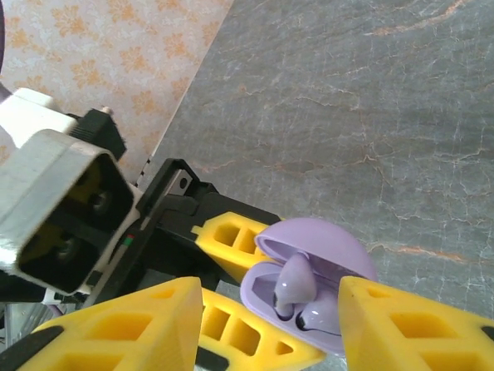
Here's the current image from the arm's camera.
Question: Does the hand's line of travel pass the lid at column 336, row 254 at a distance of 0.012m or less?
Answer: Nope

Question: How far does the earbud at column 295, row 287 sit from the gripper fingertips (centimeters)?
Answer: 1.6cm

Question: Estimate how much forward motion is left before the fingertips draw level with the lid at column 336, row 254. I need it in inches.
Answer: 0.6in

